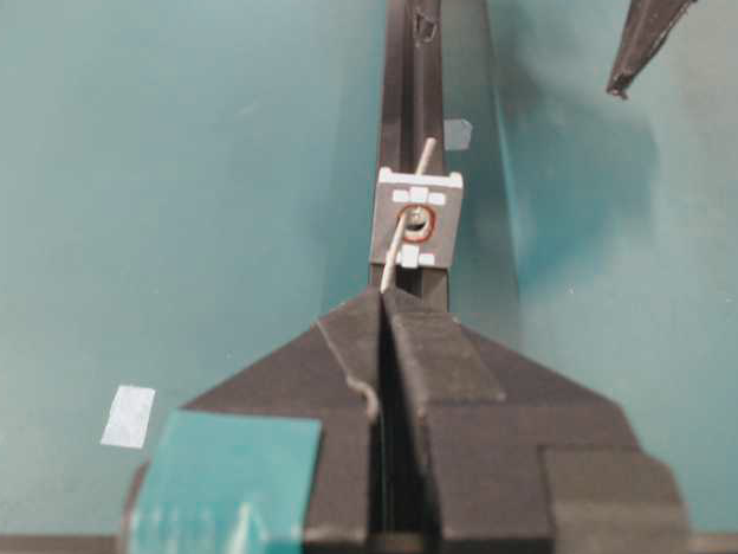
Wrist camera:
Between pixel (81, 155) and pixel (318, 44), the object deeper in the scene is pixel (318, 44).
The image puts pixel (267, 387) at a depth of 9.0 cm.
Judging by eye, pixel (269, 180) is 25.5 cm from the camera.
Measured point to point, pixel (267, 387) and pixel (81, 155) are 19.4 cm apart.
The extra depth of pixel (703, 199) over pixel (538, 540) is 20.3 cm.
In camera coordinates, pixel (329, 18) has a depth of 32.0 cm.
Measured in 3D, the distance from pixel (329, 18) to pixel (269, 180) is 10.1 cm.
